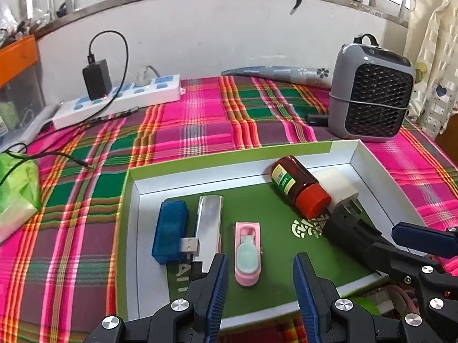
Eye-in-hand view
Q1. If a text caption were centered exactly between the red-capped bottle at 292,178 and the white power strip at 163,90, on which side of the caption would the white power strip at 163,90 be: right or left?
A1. Left

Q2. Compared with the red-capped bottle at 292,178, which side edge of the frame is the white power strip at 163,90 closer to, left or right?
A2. Left

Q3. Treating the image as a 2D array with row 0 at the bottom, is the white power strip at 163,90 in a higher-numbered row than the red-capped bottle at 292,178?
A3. Yes

